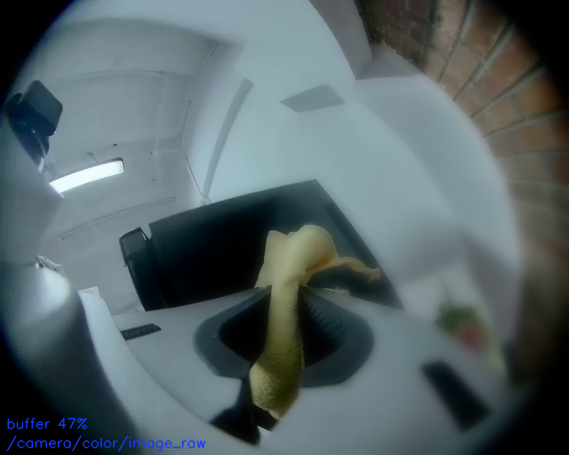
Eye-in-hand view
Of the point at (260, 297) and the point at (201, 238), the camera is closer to the point at (260, 297).
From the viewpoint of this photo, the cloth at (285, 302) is ten centimetres away.
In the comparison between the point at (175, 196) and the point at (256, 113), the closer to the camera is the point at (256, 113).
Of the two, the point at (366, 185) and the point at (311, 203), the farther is the point at (366, 185).
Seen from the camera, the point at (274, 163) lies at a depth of seventy-one centimetres.
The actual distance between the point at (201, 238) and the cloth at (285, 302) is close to twelve centimetres.
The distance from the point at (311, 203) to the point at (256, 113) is eighty centimetres.
